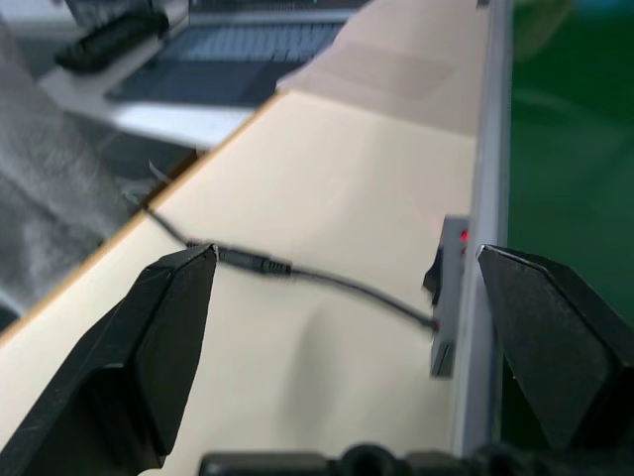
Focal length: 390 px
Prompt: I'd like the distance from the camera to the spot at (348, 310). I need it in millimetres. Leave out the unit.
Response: 192

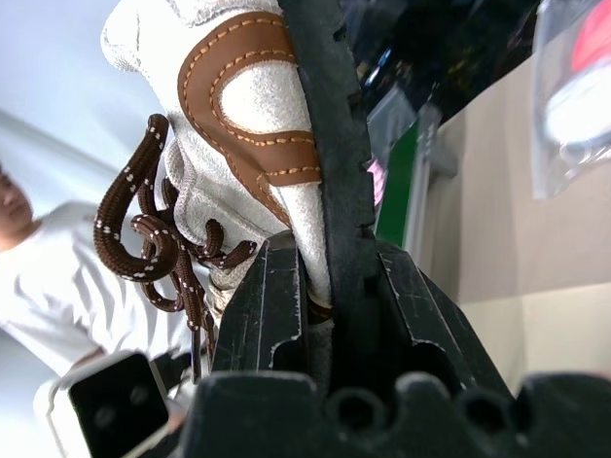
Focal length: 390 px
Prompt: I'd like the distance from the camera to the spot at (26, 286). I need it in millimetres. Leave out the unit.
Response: 894

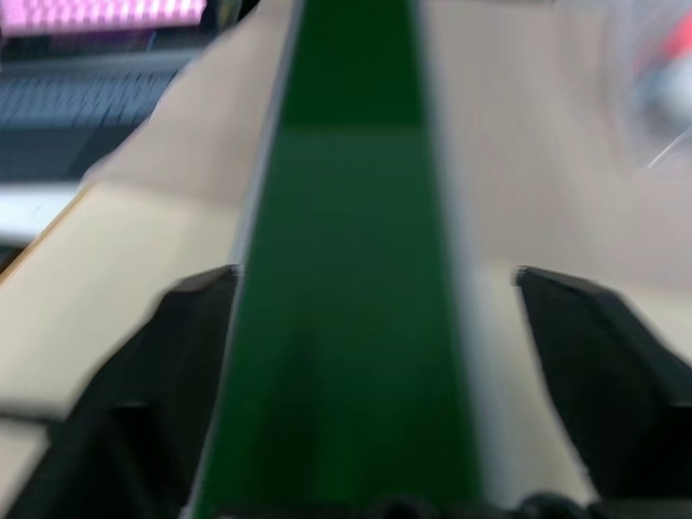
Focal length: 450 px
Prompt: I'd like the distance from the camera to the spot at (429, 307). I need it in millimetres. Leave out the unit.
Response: 121

